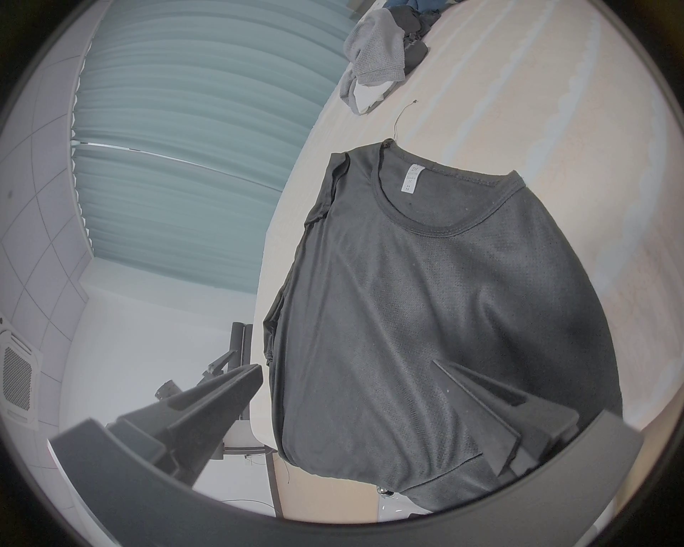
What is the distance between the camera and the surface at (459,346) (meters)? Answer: 0.097 m
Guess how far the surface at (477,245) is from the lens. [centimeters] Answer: 10.3 cm
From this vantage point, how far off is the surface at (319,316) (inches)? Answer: 10.7 in
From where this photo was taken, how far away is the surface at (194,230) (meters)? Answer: 1.605 m
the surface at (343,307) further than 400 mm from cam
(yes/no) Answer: no
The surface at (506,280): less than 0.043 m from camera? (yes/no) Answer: no
